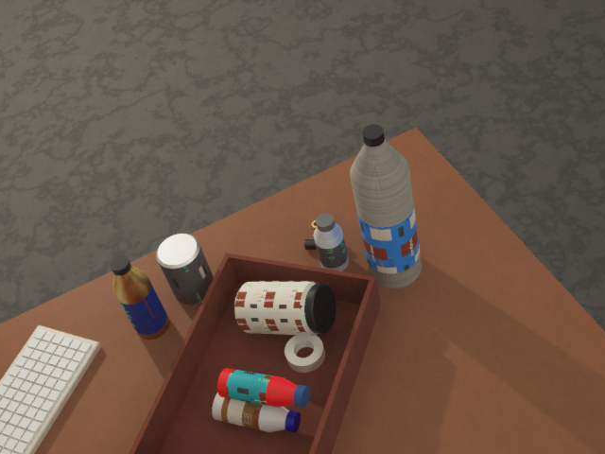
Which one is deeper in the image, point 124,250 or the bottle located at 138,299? It's point 124,250.
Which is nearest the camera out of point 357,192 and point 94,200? Point 357,192, it seems.
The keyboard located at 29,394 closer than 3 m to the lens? yes
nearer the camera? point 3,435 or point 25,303 I'd say point 3,435.
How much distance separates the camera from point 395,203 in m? Estimated at 1.3 m.
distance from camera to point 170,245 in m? Looks like 1.4 m.
